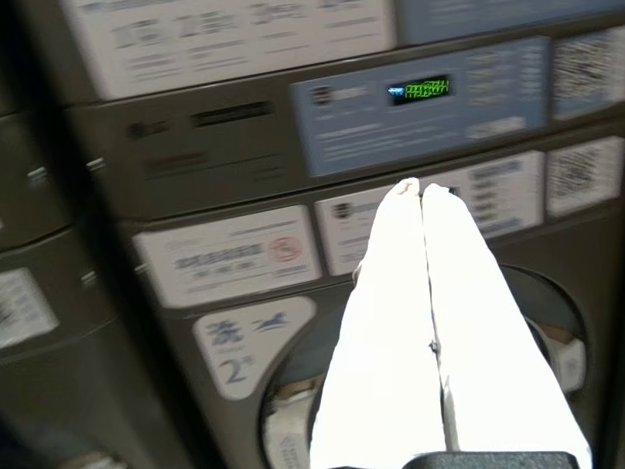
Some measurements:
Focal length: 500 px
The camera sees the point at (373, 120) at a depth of 54.3cm.
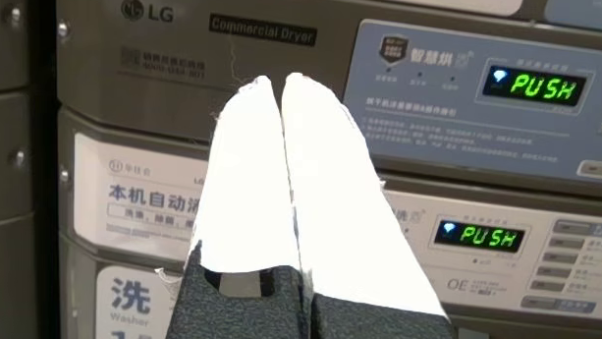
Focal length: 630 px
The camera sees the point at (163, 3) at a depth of 44.1cm.
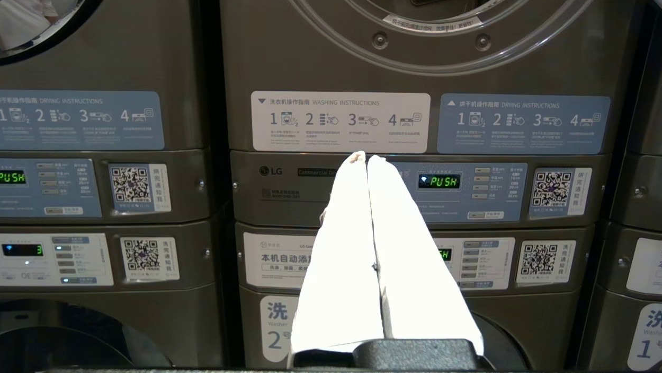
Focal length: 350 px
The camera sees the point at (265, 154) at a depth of 57.9cm.
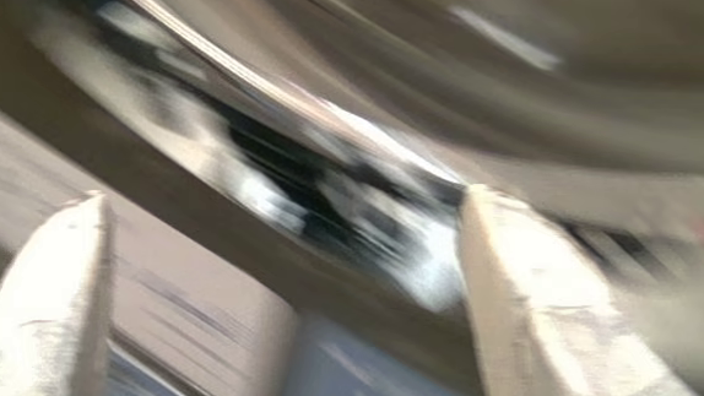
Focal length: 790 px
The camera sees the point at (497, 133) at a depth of 26.4cm.
